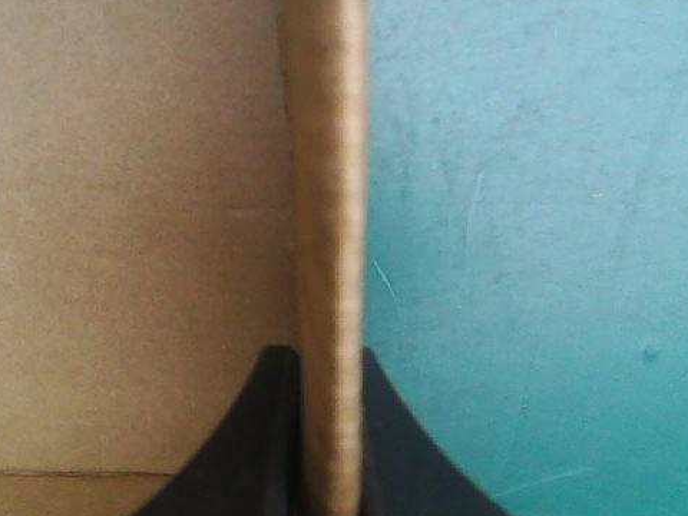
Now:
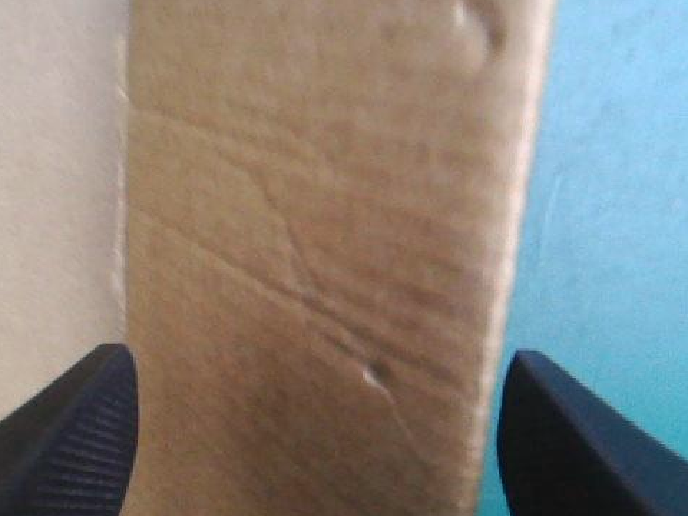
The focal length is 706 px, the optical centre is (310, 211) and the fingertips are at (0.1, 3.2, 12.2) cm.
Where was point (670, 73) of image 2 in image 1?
[583, 70]
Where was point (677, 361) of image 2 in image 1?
[608, 350]
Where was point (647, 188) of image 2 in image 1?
[567, 181]
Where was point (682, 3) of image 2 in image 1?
[590, 2]
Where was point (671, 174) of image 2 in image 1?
[590, 166]
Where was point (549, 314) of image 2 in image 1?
[479, 310]
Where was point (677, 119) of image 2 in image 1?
[592, 114]
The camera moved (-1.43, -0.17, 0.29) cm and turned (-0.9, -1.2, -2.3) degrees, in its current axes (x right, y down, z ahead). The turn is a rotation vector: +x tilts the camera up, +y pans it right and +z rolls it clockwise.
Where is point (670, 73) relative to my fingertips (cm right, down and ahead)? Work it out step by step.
Same point in image 1: (583, 70)
Lens distortion: small
Corrected for the turn = (583, 70) rotated by (0.9, 1.2, 2.3) degrees = (607, 69)
Disparity in x = 607 - 670 = -63 px
Pixels from centre = 607 - 310 = 297 px
Depth = (focal length · move right - pixels from centre · move ahead) / disparity = (706 · (-1.43) - 297 · 0.29) / (-63) = (-1009.58 - 86.13) / (-63) = -1095.71 / (-63) = 17.4 cm
Right of the camera = (x - centre x) · depth / focal length = (670 - 310) · 17.4 / 706 = 8.9 cm
Down from the camera = (y - centre y) · depth / focal length = (73 - 211) · 17.4 / 706 = -3.4 cm
From the fingertips = (right, down, depth) - fingertips = (8.9, -3.4, 17.4) - (0.1, 3.2, 12.2) = (8.8, -6.6, 5.2) cm
Between the fingers? no
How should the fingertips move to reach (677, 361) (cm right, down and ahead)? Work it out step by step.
Same point in image 1: (608, 350)
Lens distortion: small
Corrected for the turn = (608, 350) rotated by (0.9, 1.2, 2.3) degrees = (619, 352)
Disparity in x = 619 - 677 = -58 px
Pixels from centre = 619 - 310 = 309 px
Depth = (focal length · move right - pixels from centre · move ahead) / disparity = (706 · (-1.43) - 309 · 0.29) / (-58) = (-1009.58 - 89.61) / (-58) = -1099.19 / (-58) = 19.0 cm
Right of the camera = (x - centre x) · depth / focal length = (677 - 310) · 19.0 / 706 = 9.9 cm
Down from the camera = (y - centre y) · depth / focal length = (361 - 211) · 19.0 / 706 = 4.0 cm
From the fingertips = (right, down, depth) - fingertips = (9.9, 4.0, 19.0) - (0.1, 3.2, 12.2) = (9.8, 0.8, 6.8) cm
Between the fingers? no
